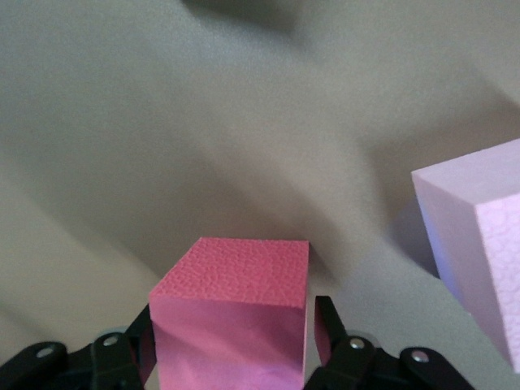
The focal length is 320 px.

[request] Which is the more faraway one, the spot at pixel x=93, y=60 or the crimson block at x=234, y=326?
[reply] the spot at pixel x=93, y=60
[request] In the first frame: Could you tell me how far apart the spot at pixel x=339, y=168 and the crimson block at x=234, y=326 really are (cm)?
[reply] 8.8 centimeters
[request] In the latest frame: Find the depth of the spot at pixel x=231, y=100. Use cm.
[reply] 15.6 centimeters
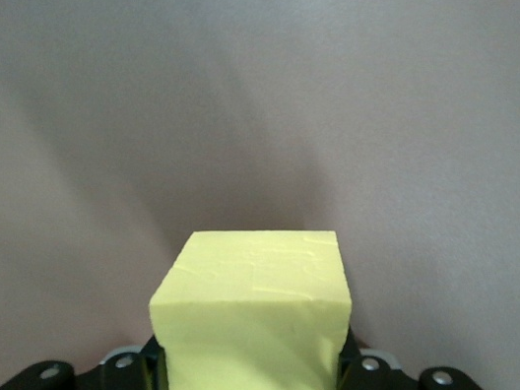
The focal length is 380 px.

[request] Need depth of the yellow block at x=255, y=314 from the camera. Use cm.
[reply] 11.4 centimeters
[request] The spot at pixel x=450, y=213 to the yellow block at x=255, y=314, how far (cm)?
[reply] 13.5 centimeters
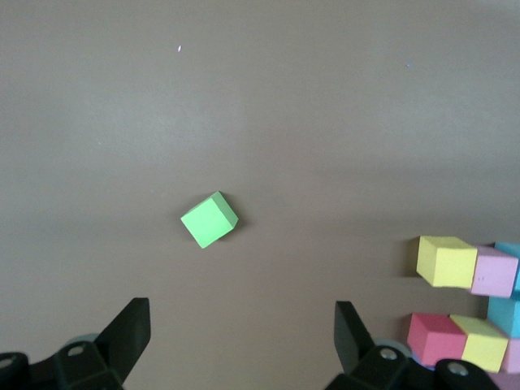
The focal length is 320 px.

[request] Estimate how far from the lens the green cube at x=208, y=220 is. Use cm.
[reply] 48.6 centimeters
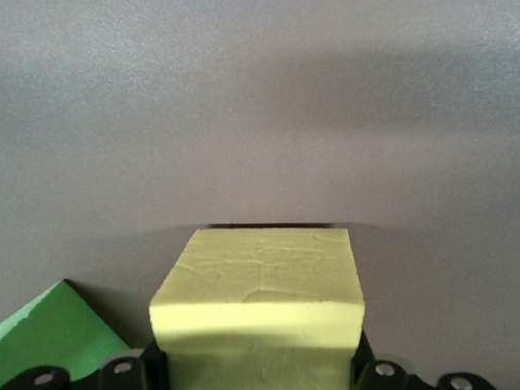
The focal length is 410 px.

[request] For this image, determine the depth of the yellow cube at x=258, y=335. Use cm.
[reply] 11.7 centimeters
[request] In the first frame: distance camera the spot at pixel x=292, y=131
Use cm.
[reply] 15.4 centimeters
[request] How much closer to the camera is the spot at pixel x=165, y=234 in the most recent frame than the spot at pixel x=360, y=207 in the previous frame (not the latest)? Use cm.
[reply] 34.5 centimeters
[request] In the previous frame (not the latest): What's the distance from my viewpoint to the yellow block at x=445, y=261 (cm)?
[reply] 47.2 centimeters
